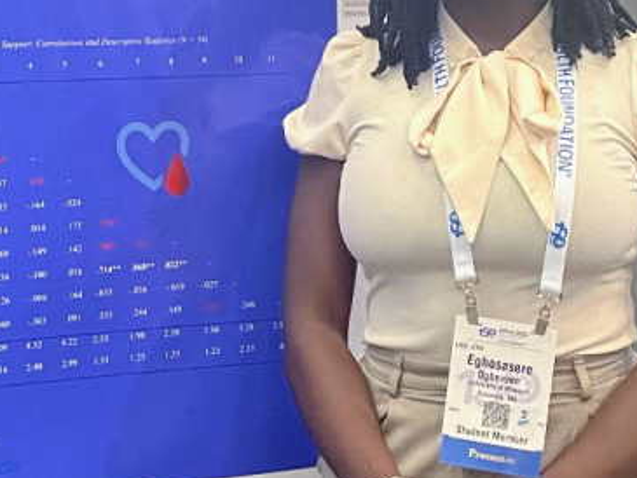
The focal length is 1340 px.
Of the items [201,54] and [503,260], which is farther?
[201,54]

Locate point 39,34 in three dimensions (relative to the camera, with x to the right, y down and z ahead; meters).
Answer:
(-0.33, -0.24, 1.57)

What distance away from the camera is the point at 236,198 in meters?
1.67

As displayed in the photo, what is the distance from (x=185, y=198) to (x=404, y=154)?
1.19ft

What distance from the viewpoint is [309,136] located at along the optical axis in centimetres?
149

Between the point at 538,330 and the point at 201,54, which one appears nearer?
the point at 538,330

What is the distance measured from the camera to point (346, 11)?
170cm

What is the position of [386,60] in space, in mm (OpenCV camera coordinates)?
(75, -197, 1474)

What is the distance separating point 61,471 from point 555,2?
0.80 m

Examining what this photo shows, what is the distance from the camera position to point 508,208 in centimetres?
136

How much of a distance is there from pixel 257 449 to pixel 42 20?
0.60 metres

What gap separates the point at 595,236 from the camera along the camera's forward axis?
1.38 meters

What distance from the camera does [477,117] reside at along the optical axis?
138 centimetres

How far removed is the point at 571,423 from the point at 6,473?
2.19 ft

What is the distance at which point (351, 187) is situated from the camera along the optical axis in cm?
141

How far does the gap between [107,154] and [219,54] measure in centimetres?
19

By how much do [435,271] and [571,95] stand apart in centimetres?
23

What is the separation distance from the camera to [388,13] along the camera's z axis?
1486 millimetres

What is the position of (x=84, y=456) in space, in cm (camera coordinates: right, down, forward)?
(-29, 26, 164)

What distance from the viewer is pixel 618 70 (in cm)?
143
